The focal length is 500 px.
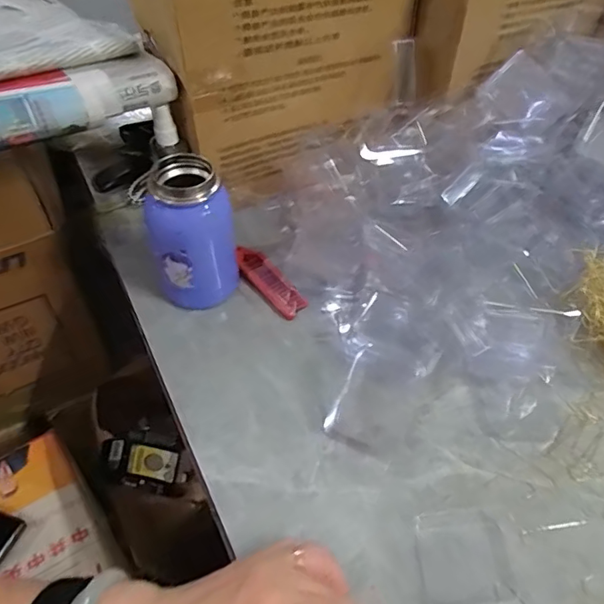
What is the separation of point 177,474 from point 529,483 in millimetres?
491

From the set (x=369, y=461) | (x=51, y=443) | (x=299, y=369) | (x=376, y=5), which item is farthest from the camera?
(x=51, y=443)

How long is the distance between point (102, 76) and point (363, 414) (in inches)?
15.67

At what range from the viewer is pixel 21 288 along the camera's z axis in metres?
0.643

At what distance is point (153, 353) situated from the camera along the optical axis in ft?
1.645

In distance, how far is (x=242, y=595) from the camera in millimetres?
300

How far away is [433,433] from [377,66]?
418 mm

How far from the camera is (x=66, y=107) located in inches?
17.72

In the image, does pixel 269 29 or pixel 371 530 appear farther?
pixel 269 29

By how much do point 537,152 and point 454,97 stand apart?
119 mm

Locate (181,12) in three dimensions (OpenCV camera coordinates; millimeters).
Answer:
(-104, -254, 434)

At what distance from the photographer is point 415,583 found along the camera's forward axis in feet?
1.178

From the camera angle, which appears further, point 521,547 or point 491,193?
point 491,193

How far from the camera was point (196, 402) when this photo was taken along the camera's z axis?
45.5 centimetres

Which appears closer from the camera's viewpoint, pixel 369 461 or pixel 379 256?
pixel 369 461

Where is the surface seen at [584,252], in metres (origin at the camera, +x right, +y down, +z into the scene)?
(0.289, -0.051, 0.479)

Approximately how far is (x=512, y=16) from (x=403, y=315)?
38.2cm

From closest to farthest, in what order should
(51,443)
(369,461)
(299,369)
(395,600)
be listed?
(395,600) → (369,461) → (299,369) → (51,443)

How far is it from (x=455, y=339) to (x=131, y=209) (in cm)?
40.9

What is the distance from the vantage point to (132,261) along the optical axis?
566 mm

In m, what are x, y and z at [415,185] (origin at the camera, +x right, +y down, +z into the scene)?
(0.132, -0.136, 0.555)

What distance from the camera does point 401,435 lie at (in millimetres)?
433

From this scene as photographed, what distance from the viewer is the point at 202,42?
46.3cm
